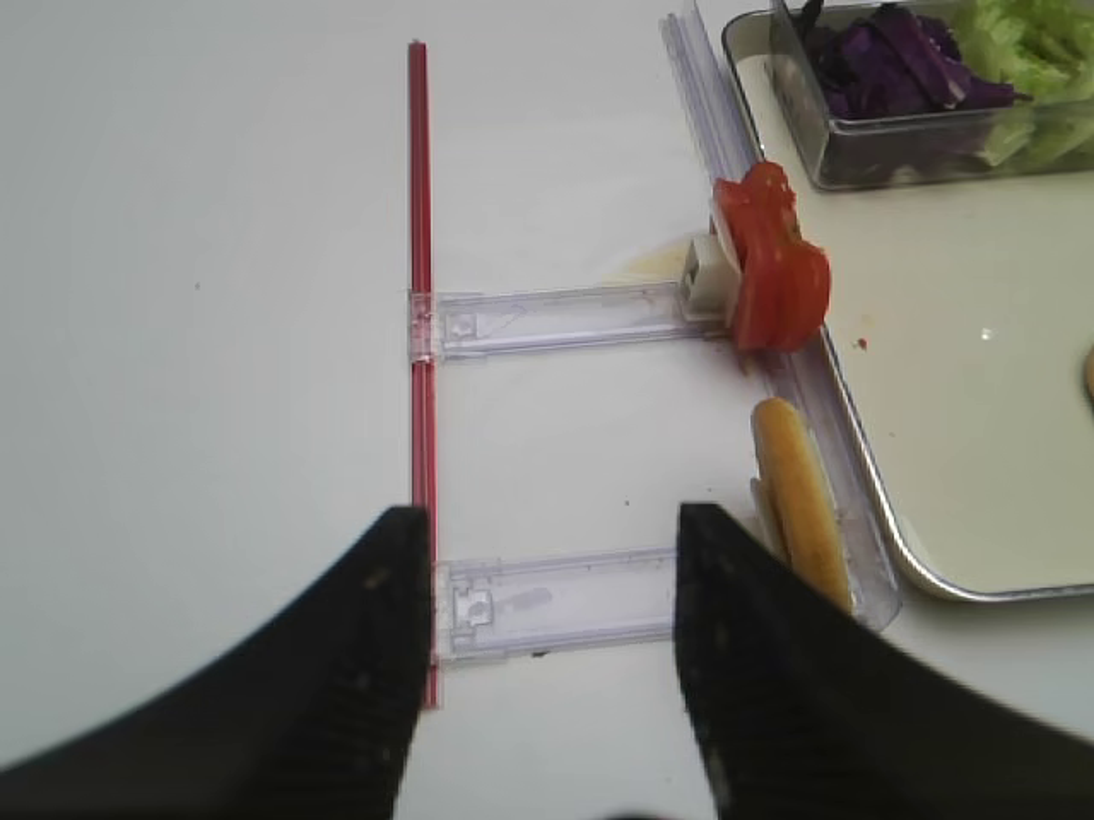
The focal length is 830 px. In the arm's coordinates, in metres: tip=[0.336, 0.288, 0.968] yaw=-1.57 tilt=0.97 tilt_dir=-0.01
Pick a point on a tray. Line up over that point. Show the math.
Tray: at (963, 328)
Spot straight below the gripper: (541, 788)
Error right in the image: about 0.204 m
Error up in the image: about 0.196 m
Image right, in the arm's axes = (cos(yaw), sin(yaw)) = (cos(-1.57), sin(-1.57)) = (0.001, -1.000)
Image up, in the arm's axes = (-sin(yaw), cos(yaw)) = (1.000, 0.001)
Move = error right * image right + error up * image up = 0.204 * (0.001, -1.000) + 0.196 * (1.000, 0.001) = (0.196, -0.204) m
Target = tip + move = (0.336, 0.288) + (0.196, -0.204) = (0.532, 0.084) m
Distance to move = sqrt(0.196^2 + (-0.204)^2) = 0.283 m
Lined up to begin with (within 0.02 m)? 0.283 >= 0.02, so no
